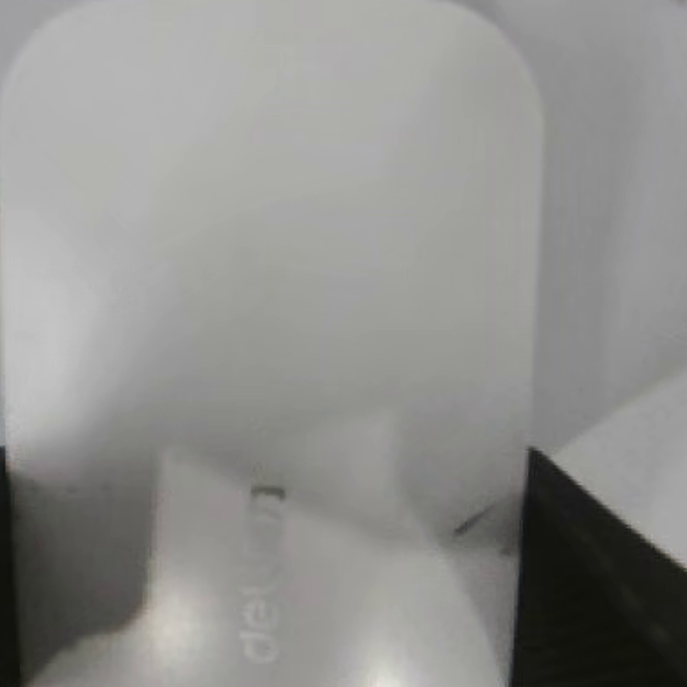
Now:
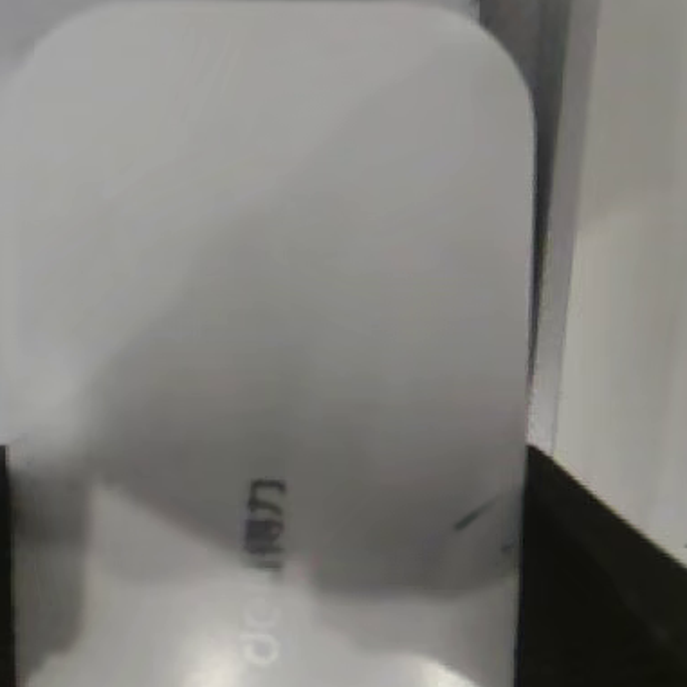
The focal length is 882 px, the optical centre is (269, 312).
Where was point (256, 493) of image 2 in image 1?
moved
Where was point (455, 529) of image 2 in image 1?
moved
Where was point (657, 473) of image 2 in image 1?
out of view
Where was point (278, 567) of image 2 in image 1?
moved
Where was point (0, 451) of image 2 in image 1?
on the gripper
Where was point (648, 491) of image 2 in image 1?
out of view
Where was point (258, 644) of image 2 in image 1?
moved
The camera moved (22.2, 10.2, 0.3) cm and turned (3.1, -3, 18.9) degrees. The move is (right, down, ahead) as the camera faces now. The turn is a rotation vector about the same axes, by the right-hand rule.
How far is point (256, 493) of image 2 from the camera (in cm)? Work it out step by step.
Same point in image 1: it moved, so can't triangulate
Estimated depth ≈ 10.6 cm
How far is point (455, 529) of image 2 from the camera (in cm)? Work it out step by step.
Same point in image 1: it moved, so can't triangulate
Estimated depth ≈ 10.6 cm
